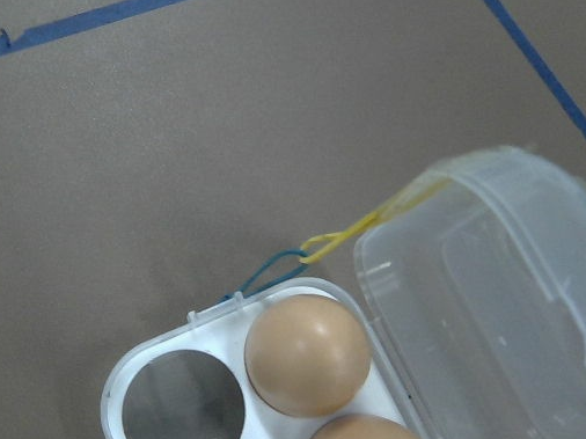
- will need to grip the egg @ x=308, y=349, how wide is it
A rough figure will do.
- ~4cm
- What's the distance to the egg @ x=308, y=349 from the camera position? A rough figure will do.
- ~18cm
